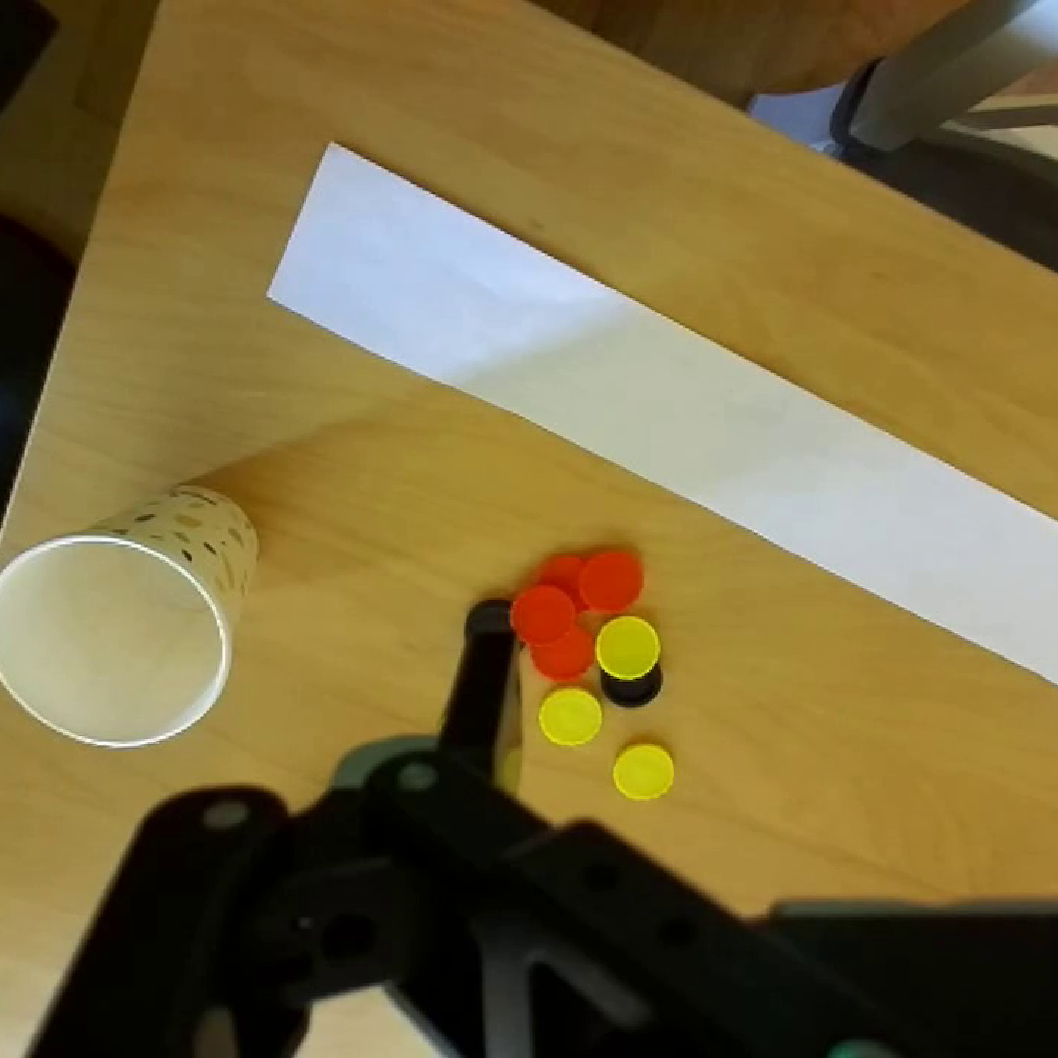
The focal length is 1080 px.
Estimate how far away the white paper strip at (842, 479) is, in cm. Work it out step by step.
Physical size ~ 7.2 cm
Edges: (802, 557), (871, 425)
Size in pixels = sqrt((871 - 802)**2 + (557 - 425)**2) = 149 px
Distance = focal length * physical size / size in pixels = 1080 * 7.2 / 149 = 52.2 cm
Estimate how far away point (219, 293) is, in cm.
47.4
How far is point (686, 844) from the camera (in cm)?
58.5
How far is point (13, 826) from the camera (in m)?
0.552
